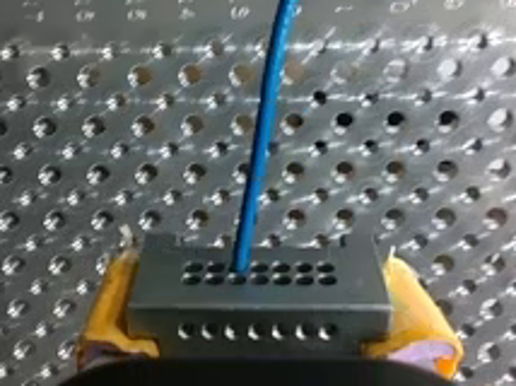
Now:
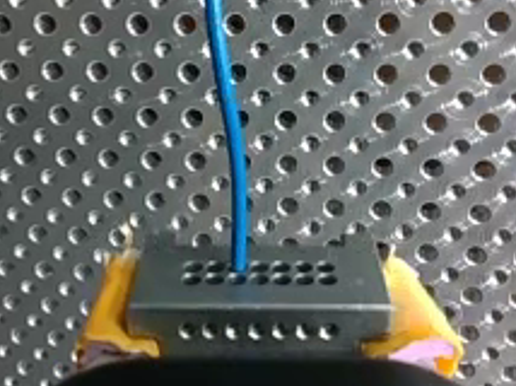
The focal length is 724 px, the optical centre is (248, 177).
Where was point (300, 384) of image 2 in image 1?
on the gripper
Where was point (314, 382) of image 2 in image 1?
on the gripper
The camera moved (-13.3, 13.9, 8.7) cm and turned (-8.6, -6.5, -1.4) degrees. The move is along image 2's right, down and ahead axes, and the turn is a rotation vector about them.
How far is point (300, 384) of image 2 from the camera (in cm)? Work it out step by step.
Match in image 1: it moves with the camera, so can't triangulate
Depth ≈ 8.6 cm
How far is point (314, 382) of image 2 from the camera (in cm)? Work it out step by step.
Match in image 1: it moves with the camera, so can't triangulate
Depth ≈ 8.6 cm
